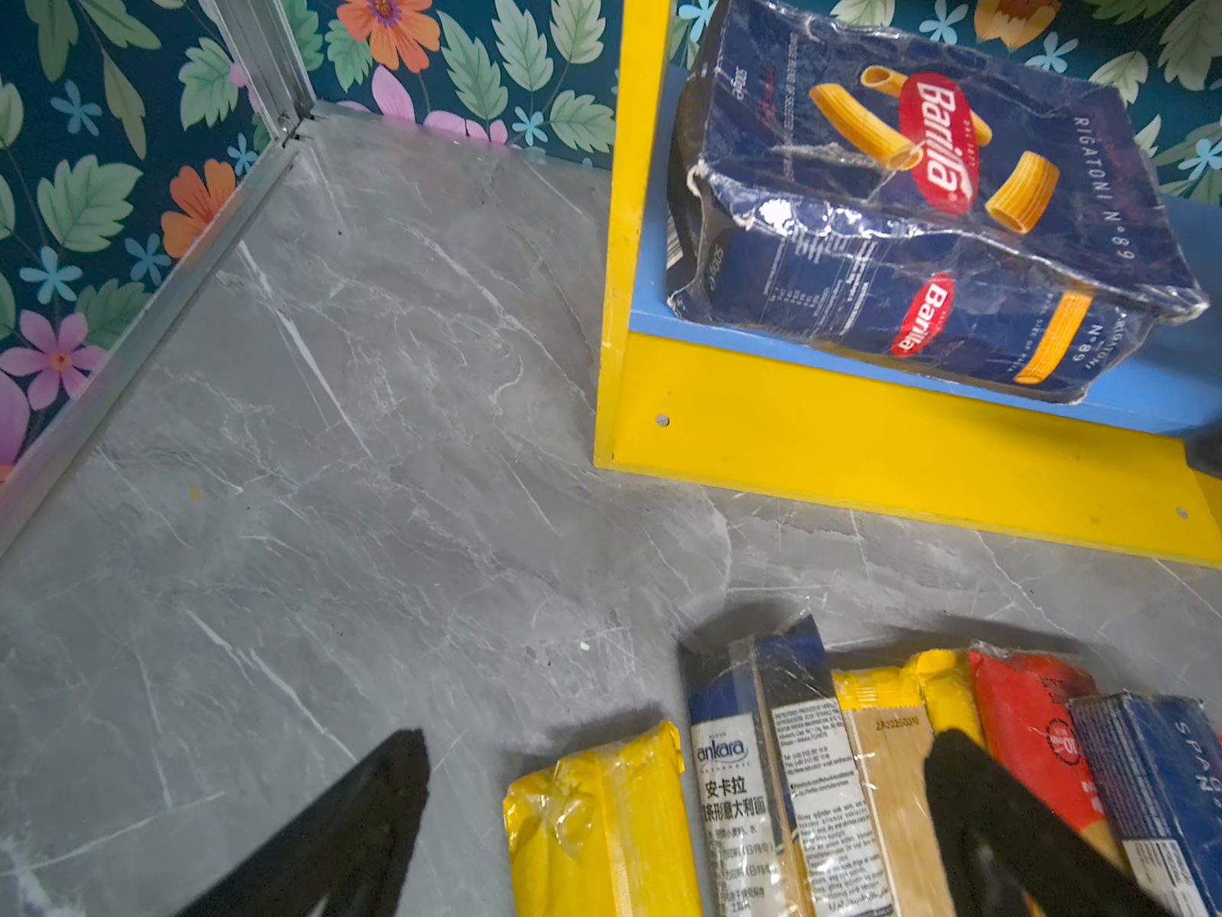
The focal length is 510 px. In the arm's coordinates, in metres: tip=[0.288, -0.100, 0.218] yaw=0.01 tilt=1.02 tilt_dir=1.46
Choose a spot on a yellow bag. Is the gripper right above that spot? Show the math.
Yellow bag: at (596, 814)
Where the gripper would land: (605, 787)
Error right in the picture ≈ -0.003 m
Error up in the picture ≈ -0.011 m
Picture right, in the arm's axes = (cos(yaw), sin(yaw)) = (cos(0.01), sin(0.01)) = (1.000, 0.010)
Picture up, in the arm's axes = (-sin(yaw), cos(yaw)) = (-0.010, 1.000)
Move = error right * picture right + error up * picture up = -0.003 * (1.000, 0.010) + (-0.011) * (-0.010, 1.000) = (-0.003, -0.011) m
Target = tip + move = (0.288, -0.100) + (-0.003, -0.011) = (0.285, -0.111) m
Distance to move = sqrt((-0.003)^2 + (-0.011)^2) = 0.011 m
Lined up (within 0.02 m)? 0.011 < 0.02, so yes
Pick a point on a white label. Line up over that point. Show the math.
White label: at (821, 776)
Where the gripper would land: (605, 787)
Error right in the picture ≈ 0.104 m
Error up in the picture ≈ 0.003 m
Picture right, in the arm's axes = (cos(yaw), sin(yaw)) = (cos(0.01), sin(0.01)) = (1.000, 0.010)
Picture up, in the arm's axes = (-sin(yaw), cos(yaw)) = (-0.010, 1.000)
Move = error right * picture right + error up * picture up = 0.104 * (1.000, 0.010) + 0.003 * (-0.010, 1.000) = (0.104, 0.004) m
Target = tip + move = (0.288, -0.100) + (0.104, 0.004) = (0.392, -0.096) m
Distance to move = sqrt(0.104^2 + 0.004^2) = 0.104 m
Lined up to begin with (within 0.02 m)? 0.104 >= 0.02, so no
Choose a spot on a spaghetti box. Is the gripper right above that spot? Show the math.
Spaghetti box: at (1200, 849)
Where the gripper would land: (605, 787)
Error right in the picture ≈ 0.265 m
Error up in the picture ≈ -0.026 m
Picture right, in the arm's axes = (cos(yaw), sin(yaw)) = (cos(0.01), sin(0.01)) = (1.000, 0.010)
Picture up, in the arm's axes = (-sin(yaw), cos(yaw)) = (-0.010, 1.000)
Move = error right * picture right + error up * picture up = 0.265 * (1.000, 0.010) + (-0.026) * (-0.010, 1.000) = (0.265, -0.023) m
Target = tip + move = (0.288, -0.100) + (0.265, -0.023) = (0.553, -0.123) m
Distance to move = sqrt(0.265^2 + (-0.023)^2) = 0.266 m
Lined up (within 0.02 m)? 0.266 >= 0.02, so no
